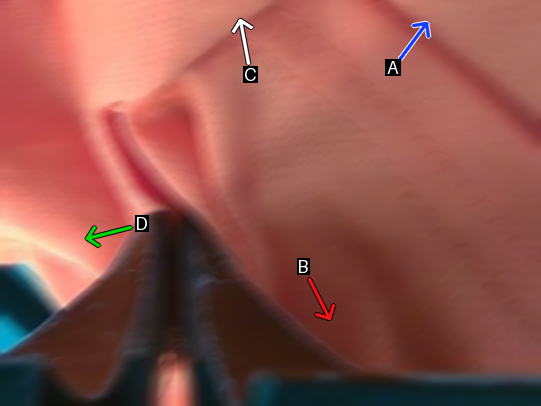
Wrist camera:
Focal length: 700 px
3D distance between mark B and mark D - 6.0 cm
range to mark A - 10.0 cm
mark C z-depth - 10.4 cm
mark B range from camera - 12.7 cm
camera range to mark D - 15.5 cm
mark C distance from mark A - 2.7 cm
